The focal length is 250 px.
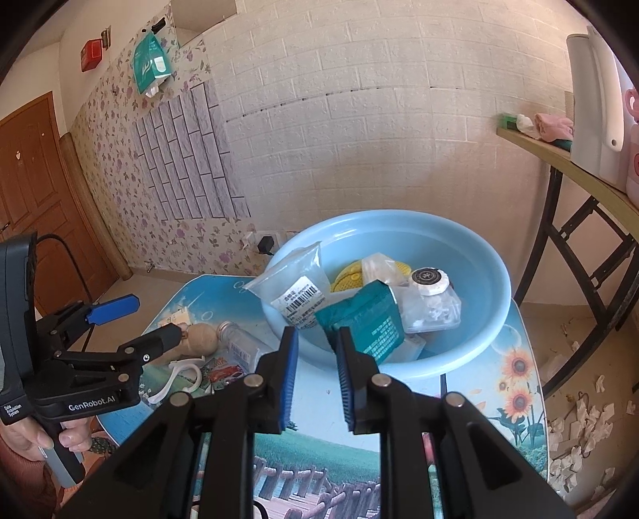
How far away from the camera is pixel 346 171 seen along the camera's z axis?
2.358 feet

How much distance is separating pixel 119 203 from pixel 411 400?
187.1 cm

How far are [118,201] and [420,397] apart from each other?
1890 mm

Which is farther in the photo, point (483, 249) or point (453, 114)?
point (453, 114)

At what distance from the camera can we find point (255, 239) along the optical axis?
3.313ft

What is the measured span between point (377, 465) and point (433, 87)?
2.537 feet

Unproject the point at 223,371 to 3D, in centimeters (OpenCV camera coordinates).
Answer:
(-10.3, 11.1, 23.7)

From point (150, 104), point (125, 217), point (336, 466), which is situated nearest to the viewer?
point (336, 466)

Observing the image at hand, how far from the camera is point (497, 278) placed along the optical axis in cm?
19.1

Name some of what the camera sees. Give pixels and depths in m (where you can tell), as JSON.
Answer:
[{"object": "clear barcoded bag", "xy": [300, 288]}, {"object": "round white tin", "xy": [429, 280], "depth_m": 0.202}, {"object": "light blue basin", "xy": [479, 339], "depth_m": 0.141}, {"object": "teal packet", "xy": [364, 319], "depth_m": 0.146}]

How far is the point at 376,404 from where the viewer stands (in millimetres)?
71

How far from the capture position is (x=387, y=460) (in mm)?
46

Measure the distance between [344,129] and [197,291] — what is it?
0.588m

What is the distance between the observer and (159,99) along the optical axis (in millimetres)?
696

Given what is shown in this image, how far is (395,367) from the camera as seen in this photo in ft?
0.469

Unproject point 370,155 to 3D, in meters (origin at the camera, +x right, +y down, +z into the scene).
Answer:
(0.157, -0.339, 0.662)

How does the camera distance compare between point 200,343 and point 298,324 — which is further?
point 200,343

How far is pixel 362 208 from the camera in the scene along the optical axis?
0.784m
